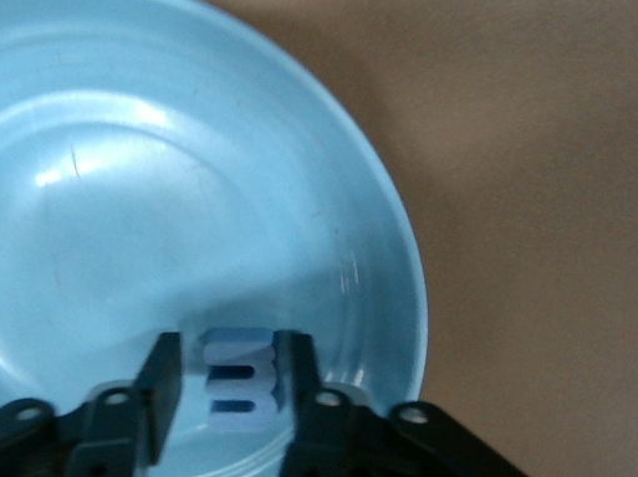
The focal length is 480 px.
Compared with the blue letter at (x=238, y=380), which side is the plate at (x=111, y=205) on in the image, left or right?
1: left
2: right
1
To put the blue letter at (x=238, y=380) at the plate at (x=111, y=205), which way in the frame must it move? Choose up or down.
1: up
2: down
1
